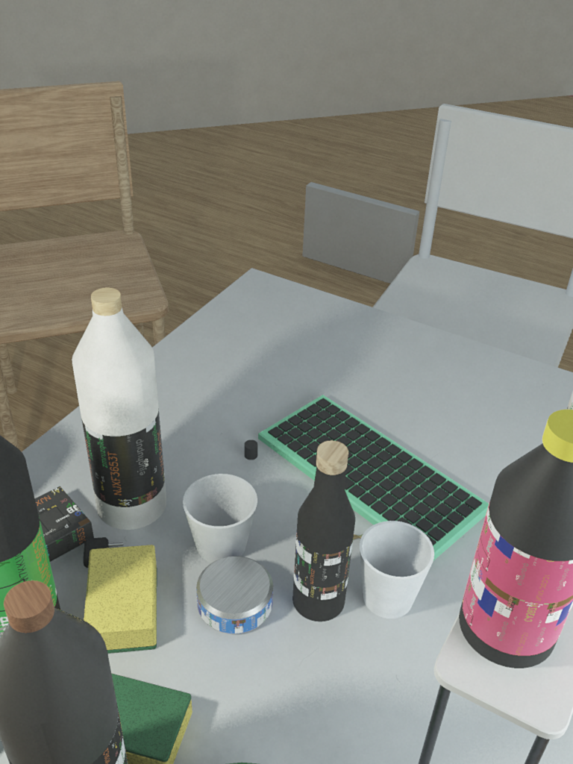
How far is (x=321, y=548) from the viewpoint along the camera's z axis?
805 millimetres

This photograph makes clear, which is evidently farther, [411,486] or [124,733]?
[411,486]

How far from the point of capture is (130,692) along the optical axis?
0.774m

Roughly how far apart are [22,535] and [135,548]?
185mm

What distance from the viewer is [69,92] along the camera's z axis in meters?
1.860

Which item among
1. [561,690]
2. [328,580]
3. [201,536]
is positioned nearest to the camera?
[561,690]

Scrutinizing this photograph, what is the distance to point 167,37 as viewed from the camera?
12.063 feet

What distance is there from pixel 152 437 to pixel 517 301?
1250mm

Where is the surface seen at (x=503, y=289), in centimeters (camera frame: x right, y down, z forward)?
(53.6, -22.9, 195.4)

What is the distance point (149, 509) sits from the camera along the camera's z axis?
97.1 centimetres

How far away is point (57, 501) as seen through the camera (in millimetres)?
970

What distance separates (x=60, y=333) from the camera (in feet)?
5.835

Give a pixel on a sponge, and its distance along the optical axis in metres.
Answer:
(123, 597), 0.850 metres

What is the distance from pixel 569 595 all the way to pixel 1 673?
1.237 ft

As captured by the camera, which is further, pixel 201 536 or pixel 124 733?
pixel 201 536

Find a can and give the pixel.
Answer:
(234, 595)

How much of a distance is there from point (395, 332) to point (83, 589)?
0.680 metres

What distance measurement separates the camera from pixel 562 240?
315.5cm

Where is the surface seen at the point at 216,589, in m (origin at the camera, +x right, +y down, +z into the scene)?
(-0.077, 0.227, 0.869)
